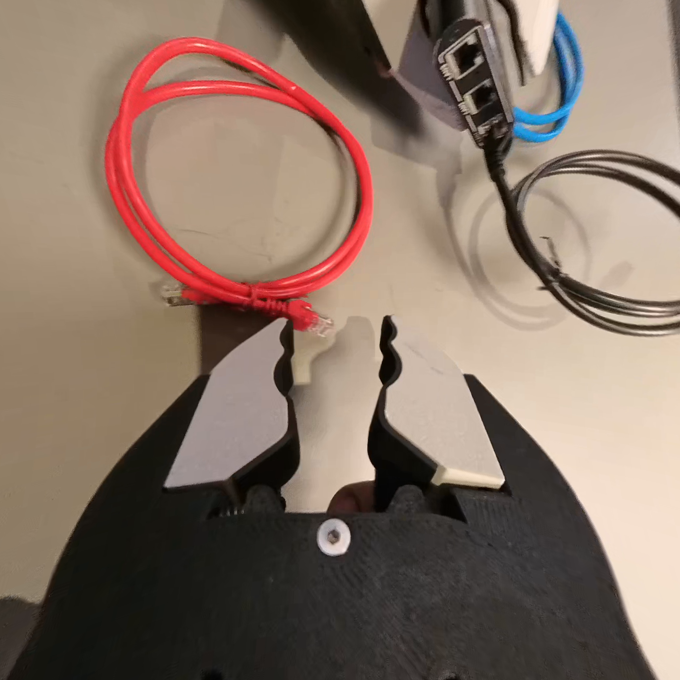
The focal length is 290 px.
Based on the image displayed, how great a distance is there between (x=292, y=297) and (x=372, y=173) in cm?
10.5

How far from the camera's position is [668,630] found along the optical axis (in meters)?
0.198

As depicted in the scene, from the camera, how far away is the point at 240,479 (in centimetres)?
6.3

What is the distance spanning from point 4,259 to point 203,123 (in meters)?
0.127

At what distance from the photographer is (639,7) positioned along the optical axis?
0.278 m

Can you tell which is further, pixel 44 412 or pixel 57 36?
pixel 57 36

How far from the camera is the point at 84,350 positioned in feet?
0.472

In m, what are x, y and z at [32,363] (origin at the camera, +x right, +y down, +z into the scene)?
(-0.149, 0.011, 0.138)

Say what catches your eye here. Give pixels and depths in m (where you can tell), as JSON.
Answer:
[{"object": "pale table", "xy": [551, 404], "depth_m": 0.201}, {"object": "coiled red cord", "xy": [235, 184]}, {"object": "black cord", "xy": [594, 296]}]

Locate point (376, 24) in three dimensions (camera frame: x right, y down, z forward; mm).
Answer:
(19, -165, 149)

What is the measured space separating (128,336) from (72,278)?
0.040m

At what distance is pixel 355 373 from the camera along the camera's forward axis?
17.4cm

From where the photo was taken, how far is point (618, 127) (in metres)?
0.251

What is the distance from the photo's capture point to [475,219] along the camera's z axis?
0.207m

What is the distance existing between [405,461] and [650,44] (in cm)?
47.1

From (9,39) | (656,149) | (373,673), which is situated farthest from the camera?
(656,149)

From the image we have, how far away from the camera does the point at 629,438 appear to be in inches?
8.33

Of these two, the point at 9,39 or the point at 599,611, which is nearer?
the point at 599,611
